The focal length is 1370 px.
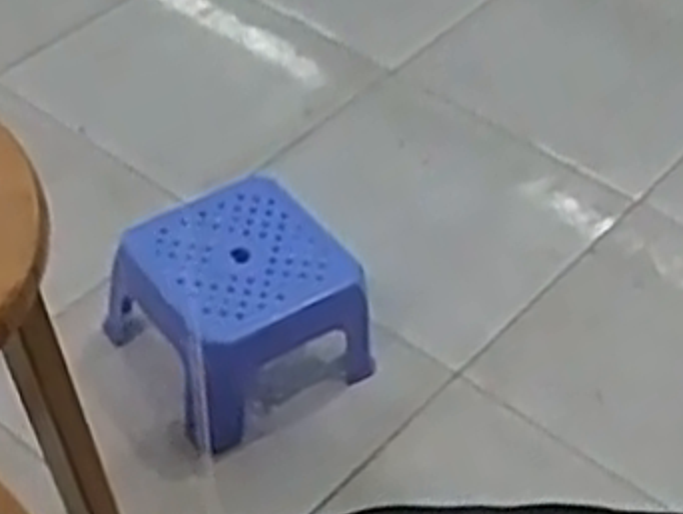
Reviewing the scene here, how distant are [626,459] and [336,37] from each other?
2.727ft

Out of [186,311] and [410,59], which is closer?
[186,311]

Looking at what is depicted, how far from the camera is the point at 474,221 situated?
186.1 cm

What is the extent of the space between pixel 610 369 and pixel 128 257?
55.7 cm

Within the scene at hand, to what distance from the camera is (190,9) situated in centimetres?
204.4

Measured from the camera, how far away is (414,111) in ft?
6.222

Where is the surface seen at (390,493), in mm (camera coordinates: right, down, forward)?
(52, 252, 1467)

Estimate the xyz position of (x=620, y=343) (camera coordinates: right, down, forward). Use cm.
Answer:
(31.7, 9.8, 158.7)

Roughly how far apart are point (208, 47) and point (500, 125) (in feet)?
1.429

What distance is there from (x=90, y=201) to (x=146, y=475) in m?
0.426

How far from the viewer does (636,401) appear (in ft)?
5.059

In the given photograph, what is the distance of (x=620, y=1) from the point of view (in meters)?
2.109

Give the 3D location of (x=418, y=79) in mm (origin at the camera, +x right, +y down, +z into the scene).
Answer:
(105, -244, 1911)

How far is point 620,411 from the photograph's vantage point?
1.538 metres

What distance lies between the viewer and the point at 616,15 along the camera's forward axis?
2.094 metres

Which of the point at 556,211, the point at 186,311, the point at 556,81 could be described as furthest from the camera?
the point at 556,81

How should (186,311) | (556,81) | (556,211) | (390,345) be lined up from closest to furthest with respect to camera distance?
(186,311) < (390,345) < (556,211) < (556,81)

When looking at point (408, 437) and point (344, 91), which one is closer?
point (408, 437)

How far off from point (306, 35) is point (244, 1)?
122 mm

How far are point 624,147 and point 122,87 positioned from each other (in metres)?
0.695

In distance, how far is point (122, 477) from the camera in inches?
55.91

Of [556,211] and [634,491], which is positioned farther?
[556,211]

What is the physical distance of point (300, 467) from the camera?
145.9 cm
